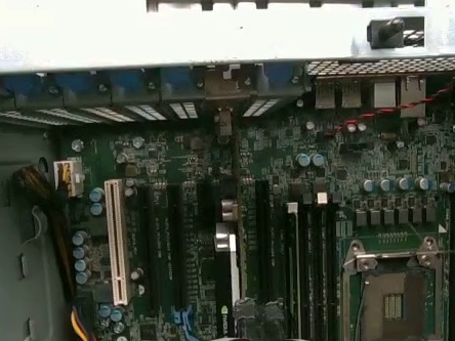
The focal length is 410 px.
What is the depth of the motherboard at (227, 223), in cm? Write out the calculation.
True size ≈ 27.5 cm
Edges: (72, 231), (451, 213)
Size in the image = √((451 − 72)² + (231 − 213)²) = 379 px
Distance from the camera = focal length × true size ÷ size in the image = 410 × 27.5 ÷ 379 = 29.7 cm
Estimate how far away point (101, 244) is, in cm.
28.5
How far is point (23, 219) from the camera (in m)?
0.23
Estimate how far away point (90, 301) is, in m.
0.28
